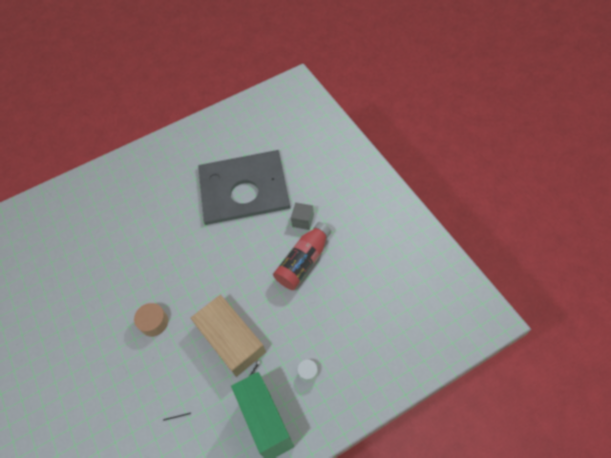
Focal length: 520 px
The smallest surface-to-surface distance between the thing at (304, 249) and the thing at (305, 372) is 11.9 cm.
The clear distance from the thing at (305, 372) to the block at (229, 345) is 5.9 cm.
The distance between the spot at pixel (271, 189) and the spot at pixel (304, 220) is 10.4 cm.
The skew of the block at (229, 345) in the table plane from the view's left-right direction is 50°.
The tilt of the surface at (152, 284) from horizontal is 0°.
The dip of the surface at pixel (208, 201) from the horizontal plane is 0°.
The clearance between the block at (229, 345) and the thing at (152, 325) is 4.7 cm.
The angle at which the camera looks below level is 59°.
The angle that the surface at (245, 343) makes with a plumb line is 90°.
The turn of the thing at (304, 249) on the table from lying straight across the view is 56°.
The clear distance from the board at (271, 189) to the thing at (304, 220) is 1.3 cm.
